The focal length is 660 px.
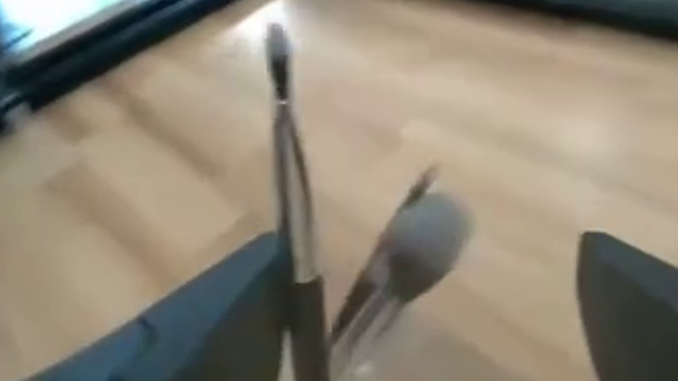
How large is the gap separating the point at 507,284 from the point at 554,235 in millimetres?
35

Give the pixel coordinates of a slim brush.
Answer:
(288, 194)

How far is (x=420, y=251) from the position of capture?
15.6 cm

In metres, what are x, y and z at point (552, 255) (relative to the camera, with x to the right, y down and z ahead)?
(0.096, 0.029, 0.293)

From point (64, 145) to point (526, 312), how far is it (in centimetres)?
38.3

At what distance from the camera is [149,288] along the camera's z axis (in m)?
0.36

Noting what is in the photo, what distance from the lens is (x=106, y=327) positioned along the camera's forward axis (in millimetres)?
342

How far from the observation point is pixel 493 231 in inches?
12.39

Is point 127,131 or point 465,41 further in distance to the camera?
point 127,131

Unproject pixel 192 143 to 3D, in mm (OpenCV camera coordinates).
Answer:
(-100, -33, 461)

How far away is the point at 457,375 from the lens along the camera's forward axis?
0.26m

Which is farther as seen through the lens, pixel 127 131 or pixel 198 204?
pixel 127 131

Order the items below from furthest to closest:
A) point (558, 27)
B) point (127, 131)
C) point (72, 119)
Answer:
1. point (72, 119)
2. point (127, 131)
3. point (558, 27)

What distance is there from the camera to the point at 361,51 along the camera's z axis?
0.50 m

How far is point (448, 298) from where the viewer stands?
0.959 feet

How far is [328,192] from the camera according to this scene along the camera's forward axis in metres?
0.38

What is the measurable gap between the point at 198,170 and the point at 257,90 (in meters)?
0.09

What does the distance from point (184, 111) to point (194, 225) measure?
0.474 ft
